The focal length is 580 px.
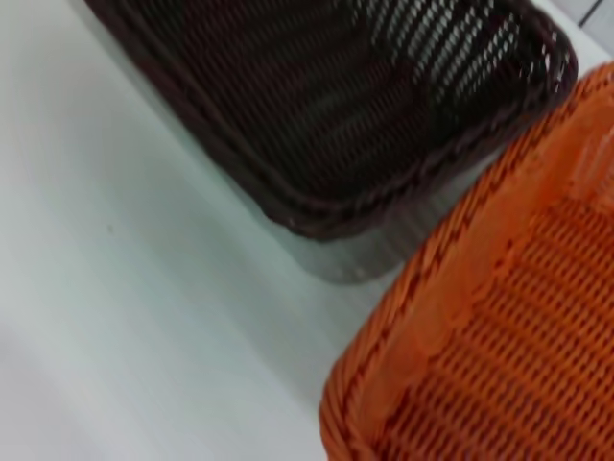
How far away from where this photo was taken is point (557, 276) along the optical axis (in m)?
0.356

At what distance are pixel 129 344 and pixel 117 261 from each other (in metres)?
0.047

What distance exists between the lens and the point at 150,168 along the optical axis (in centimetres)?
34.6

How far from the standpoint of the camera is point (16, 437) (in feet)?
0.898

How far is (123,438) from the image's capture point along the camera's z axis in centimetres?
28.2

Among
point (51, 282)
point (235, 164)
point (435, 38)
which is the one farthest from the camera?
point (435, 38)

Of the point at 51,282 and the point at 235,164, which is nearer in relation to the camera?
the point at 235,164

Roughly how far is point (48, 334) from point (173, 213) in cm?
9.1

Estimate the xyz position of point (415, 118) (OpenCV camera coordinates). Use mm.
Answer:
(69, -76, 392)

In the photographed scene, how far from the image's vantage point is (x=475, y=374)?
0.321m

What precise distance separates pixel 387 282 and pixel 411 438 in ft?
0.288

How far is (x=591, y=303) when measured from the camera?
350mm

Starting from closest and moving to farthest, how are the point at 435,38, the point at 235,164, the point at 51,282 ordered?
the point at 235,164, the point at 51,282, the point at 435,38

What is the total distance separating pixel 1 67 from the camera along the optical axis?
1.168ft

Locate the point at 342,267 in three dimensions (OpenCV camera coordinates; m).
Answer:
(0.017, 0.021, 0.343)

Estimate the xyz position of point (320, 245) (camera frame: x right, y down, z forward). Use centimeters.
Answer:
(0.4, 0.8, 34.7)

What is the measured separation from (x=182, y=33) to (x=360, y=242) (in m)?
0.182

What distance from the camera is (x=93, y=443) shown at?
0.916 feet

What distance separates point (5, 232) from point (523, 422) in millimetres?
295

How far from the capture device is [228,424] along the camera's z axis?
29.4cm

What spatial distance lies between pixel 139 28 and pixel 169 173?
0.310 ft

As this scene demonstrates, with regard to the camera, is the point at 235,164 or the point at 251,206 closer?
the point at 235,164

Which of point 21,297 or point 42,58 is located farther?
point 42,58
